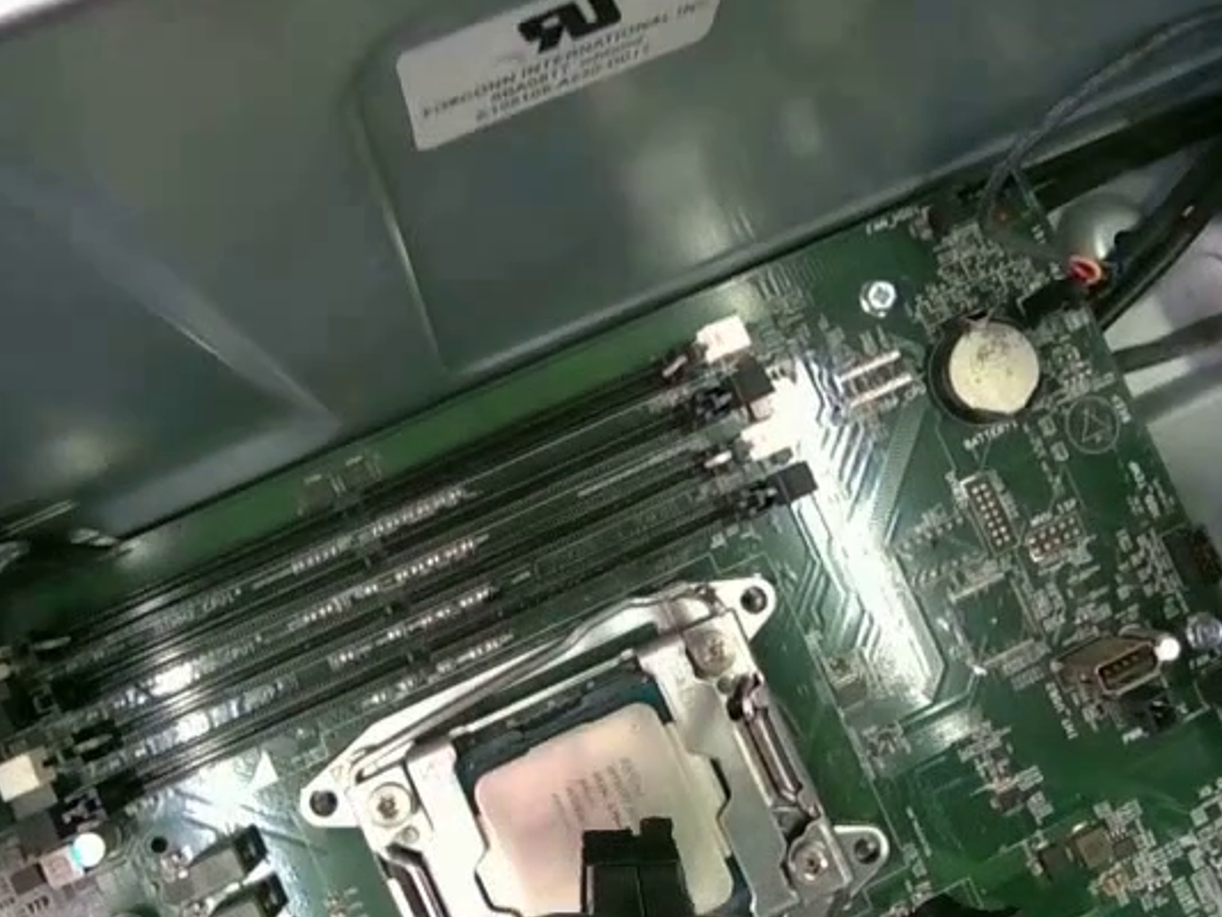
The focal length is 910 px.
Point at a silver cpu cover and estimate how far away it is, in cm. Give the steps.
Position in the image: (633, 718)
Edges: (400, 909), (786, 734)
Span in pixels = √((786 - 400)² + (909 - 734)²) = 424 px
True span ≈ 8.2 cm
Distance = focal length · true span / span in pixels = 910 · 8.2 / 424 = 17.6 cm
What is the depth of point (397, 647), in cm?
17.9
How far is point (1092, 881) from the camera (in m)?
0.189
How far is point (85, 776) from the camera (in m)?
0.165
